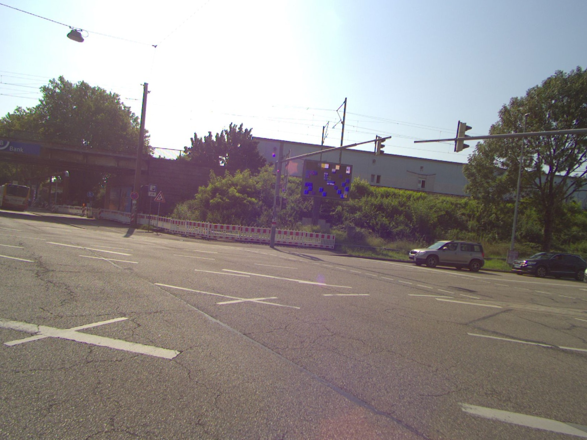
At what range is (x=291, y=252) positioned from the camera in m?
21.4

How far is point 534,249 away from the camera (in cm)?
3050

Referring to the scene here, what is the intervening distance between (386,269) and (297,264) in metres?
4.53

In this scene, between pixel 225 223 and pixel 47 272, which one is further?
pixel 225 223

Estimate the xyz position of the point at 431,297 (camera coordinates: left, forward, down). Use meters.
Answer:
(-3.81, 9.98, 2.06)

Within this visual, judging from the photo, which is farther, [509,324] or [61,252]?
[61,252]

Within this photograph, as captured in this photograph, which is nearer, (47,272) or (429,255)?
(47,272)

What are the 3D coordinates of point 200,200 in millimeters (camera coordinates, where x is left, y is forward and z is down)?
(7506, 29094, -1512)

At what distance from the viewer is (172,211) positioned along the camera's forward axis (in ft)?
102

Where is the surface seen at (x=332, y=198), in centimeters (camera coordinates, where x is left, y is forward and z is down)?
(-309, 2895, -162)

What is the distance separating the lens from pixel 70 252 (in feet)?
33.2

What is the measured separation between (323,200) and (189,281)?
79.0 feet

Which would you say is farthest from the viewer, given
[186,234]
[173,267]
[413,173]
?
[413,173]

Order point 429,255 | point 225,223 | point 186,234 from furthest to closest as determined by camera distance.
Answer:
point 225,223
point 186,234
point 429,255

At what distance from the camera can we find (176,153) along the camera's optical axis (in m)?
35.0

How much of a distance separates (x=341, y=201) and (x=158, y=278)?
2278 cm

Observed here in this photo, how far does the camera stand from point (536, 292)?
1347cm

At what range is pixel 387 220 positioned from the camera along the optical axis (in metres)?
30.0

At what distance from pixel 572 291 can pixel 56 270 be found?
18296mm

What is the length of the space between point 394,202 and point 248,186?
1307 centimetres

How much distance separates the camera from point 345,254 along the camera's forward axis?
73.6 ft

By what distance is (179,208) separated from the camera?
29111 millimetres

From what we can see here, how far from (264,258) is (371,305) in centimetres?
832
